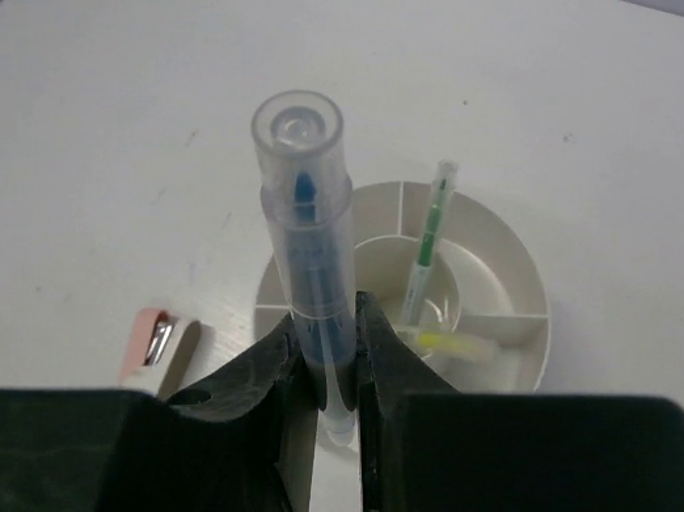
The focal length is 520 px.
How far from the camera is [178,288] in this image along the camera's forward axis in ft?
1.26

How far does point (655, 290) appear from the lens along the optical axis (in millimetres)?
328

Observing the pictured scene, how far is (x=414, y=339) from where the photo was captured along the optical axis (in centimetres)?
22.7

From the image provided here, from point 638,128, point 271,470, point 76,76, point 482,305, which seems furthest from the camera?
point 76,76

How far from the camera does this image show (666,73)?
383mm

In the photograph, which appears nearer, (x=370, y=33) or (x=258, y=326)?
(x=258, y=326)

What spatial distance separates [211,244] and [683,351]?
32.8 cm

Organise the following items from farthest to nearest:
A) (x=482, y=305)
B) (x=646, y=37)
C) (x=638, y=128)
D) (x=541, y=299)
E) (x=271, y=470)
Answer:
(x=646, y=37) → (x=638, y=128) → (x=482, y=305) → (x=541, y=299) → (x=271, y=470)

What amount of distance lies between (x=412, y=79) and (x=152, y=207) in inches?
9.23

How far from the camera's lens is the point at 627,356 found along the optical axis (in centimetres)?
31.7

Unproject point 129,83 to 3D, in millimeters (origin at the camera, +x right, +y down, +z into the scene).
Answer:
(-193, -157, 465)

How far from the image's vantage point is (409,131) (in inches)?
15.74

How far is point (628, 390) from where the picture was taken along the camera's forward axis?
1.017 ft

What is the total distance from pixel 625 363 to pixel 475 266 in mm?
127

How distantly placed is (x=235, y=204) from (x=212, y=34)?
0.598 feet

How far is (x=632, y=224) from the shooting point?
34.6 centimetres

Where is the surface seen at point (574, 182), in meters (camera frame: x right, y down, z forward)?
(0.168, -0.053, 0.363)

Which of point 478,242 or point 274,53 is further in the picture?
point 274,53

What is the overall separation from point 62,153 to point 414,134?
0.995 ft

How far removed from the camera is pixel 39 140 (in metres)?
0.46

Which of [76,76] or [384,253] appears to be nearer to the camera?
[384,253]

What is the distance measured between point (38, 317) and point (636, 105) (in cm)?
48.0

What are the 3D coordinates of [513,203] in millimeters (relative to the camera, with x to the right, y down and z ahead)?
(123, -38, 365)
